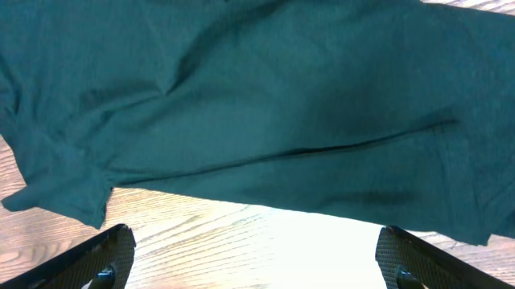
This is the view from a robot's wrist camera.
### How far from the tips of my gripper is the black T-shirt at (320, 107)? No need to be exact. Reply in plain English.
Around 7 inches, I'd say.

